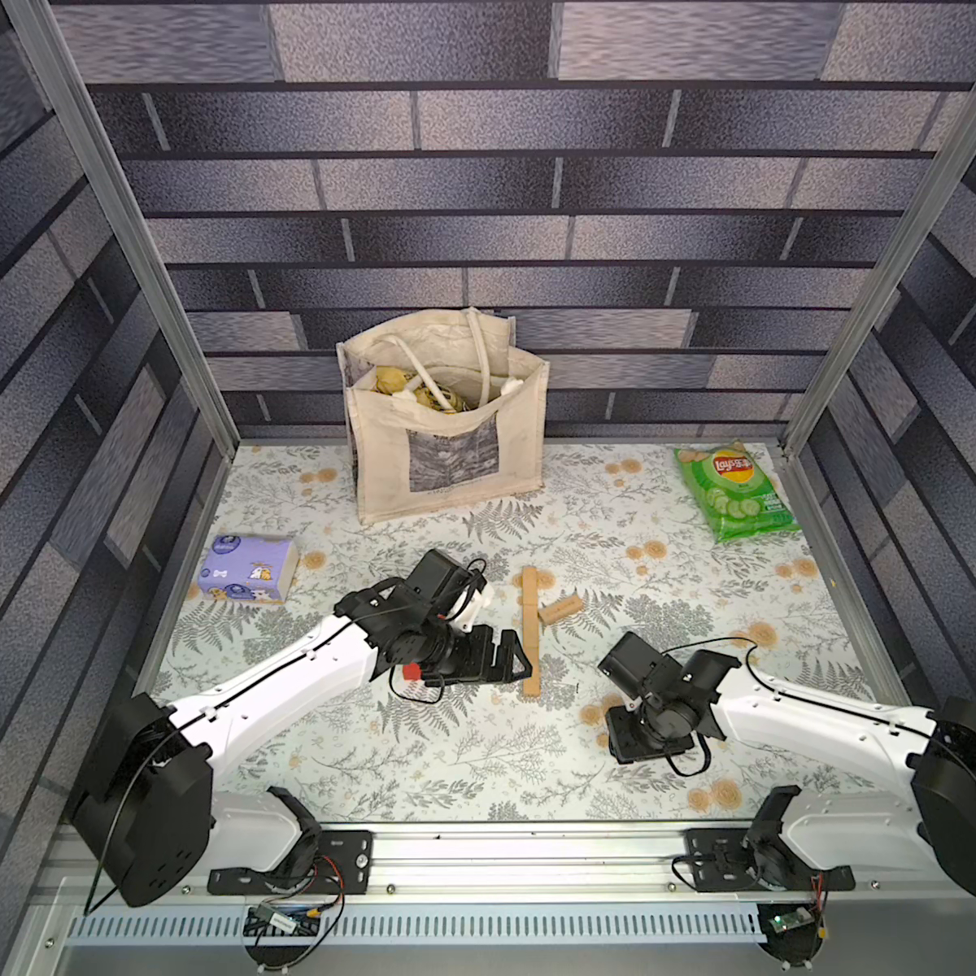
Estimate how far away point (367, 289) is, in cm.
100.8
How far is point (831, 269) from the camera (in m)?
0.987
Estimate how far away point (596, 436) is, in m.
1.278
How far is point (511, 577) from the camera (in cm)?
102.8
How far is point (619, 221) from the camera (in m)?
0.935
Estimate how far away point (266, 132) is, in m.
0.821
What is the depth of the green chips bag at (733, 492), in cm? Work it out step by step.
Endpoints: (700, 512), (766, 471)
Actual size: about 15.1 cm
Size in pixels = sqrt((766 - 700)^2 + (512 - 471)^2) = 78 px
Focal length: about 590 px
Depth = focal length * actual size / size in pixels = 590 * 15.1 / 78 = 114.2 cm
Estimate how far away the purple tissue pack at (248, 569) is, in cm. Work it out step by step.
Endpoints: (245, 601), (250, 537)
Actual size: about 10.7 cm
Size in pixels = sqrt((250 - 245)^2 + (601 - 537)^2) = 64 px
Depth = focal length * actual size / size in pixels = 590 * 10.7 / 64 = 98.6 cm
